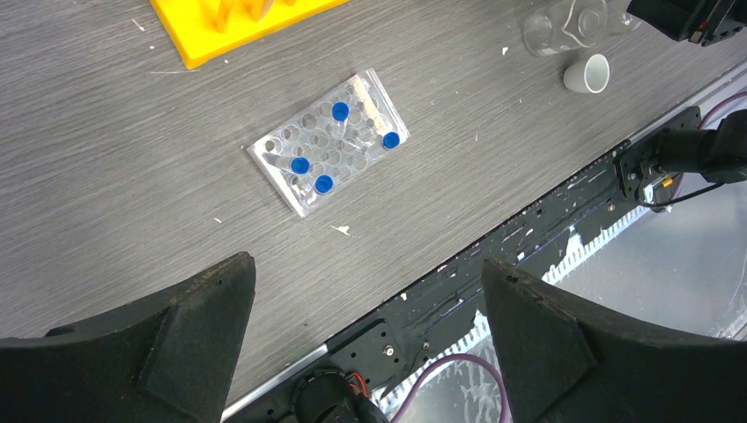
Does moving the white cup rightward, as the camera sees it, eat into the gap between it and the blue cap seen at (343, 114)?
no

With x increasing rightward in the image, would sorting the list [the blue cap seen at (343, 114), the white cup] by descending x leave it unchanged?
no

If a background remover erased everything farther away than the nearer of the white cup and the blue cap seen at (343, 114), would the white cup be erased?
yes

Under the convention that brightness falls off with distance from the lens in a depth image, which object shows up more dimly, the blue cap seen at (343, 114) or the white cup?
the white cup

